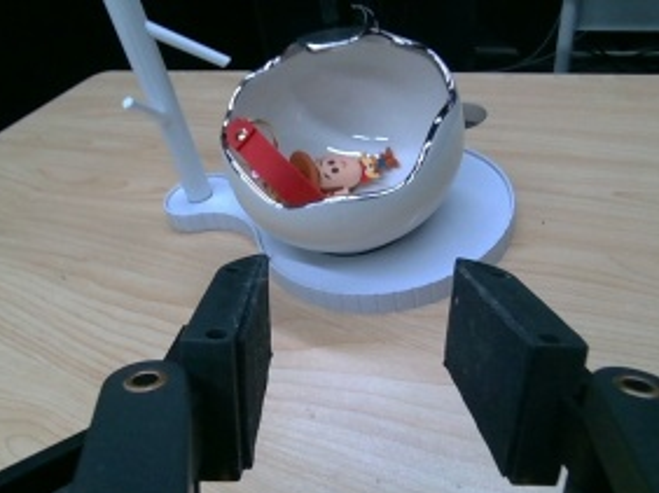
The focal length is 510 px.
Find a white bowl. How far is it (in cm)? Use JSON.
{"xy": [351, 96], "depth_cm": 33.4}
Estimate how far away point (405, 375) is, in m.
0.253
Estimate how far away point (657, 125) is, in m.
0.364
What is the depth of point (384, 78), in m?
0.316
